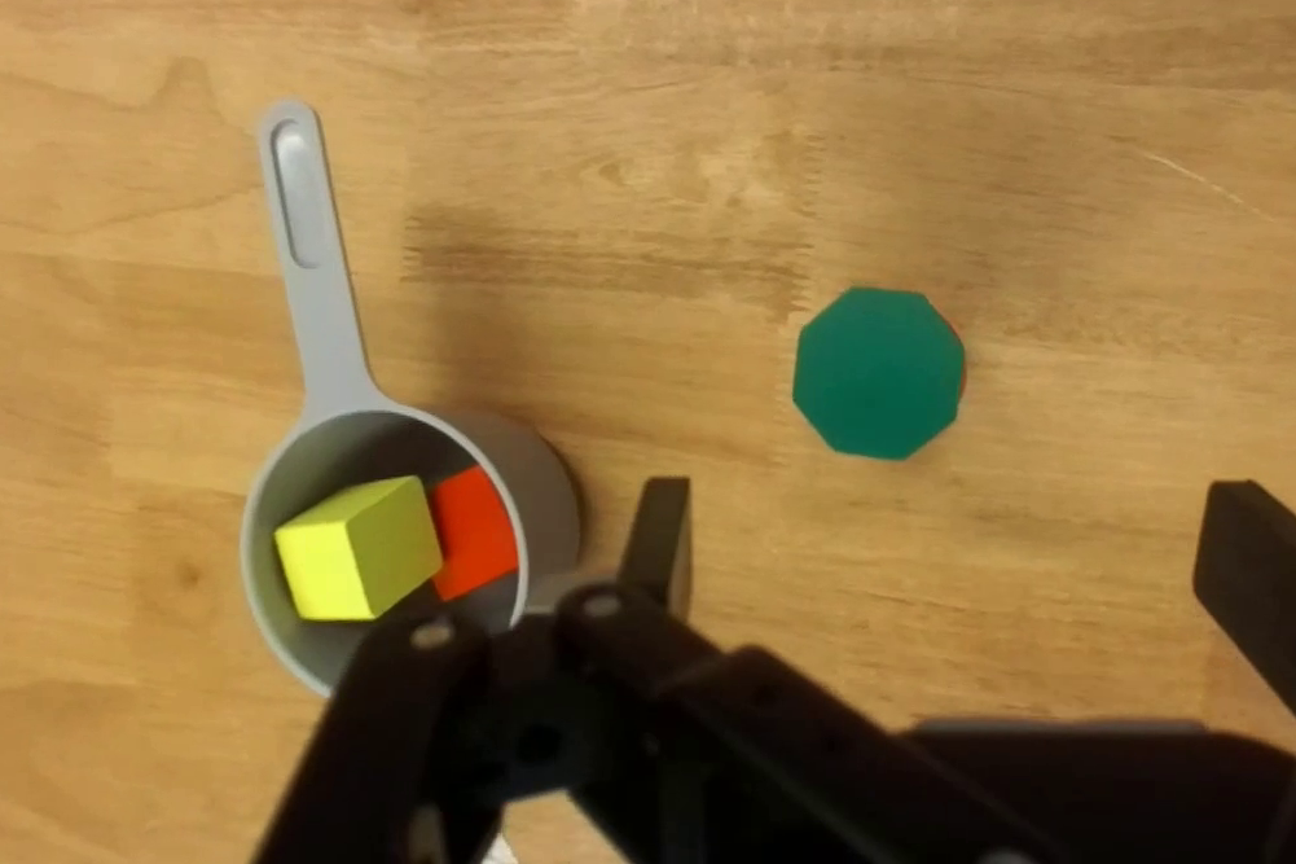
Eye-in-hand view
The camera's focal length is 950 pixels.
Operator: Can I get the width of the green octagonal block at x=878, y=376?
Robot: around 3.7 centimeters
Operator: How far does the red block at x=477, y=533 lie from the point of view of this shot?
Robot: around 28.2 centimeters
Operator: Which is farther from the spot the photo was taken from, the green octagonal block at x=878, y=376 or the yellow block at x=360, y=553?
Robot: the yellow block
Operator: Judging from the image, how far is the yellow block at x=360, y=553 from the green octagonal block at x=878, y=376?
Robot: around 15.2 centimeters
